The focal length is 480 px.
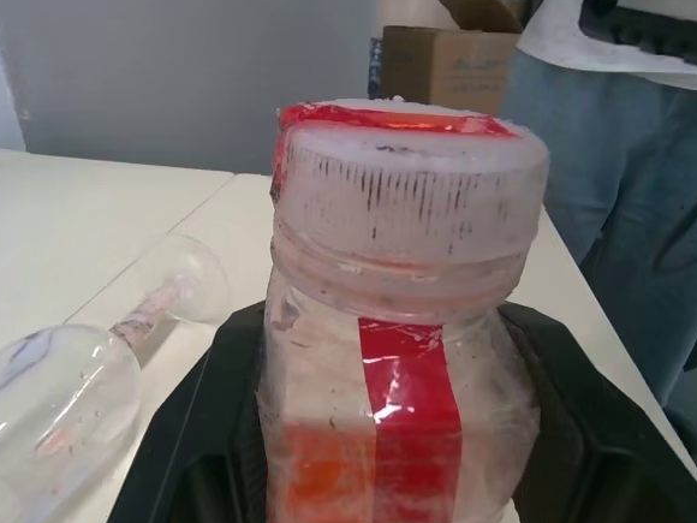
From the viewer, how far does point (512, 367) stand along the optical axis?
7.1cm

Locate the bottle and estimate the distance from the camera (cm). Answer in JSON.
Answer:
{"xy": [401, 375], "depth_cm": 6.4}

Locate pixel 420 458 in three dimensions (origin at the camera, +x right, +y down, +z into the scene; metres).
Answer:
(0.010, 0.026, 0.063)

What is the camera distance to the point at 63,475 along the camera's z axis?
0.706ft

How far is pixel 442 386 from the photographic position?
0.210ft

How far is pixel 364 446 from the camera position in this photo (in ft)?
0.204

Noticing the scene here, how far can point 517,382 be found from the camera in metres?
0.069

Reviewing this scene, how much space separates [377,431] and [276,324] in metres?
0.021

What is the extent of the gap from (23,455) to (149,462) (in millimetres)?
208

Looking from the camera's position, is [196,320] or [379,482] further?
[196,320]

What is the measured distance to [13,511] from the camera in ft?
0.665

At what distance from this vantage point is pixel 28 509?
0.670 ft

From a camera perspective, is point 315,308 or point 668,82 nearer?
point 315,308

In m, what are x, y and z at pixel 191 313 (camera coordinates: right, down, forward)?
(-0.111, 0.037, 0.335)

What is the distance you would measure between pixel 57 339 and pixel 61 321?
120mm

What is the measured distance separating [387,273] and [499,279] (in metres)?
0.016

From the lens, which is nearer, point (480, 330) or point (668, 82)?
point (480, 330)

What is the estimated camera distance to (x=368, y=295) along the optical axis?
62 millimetres
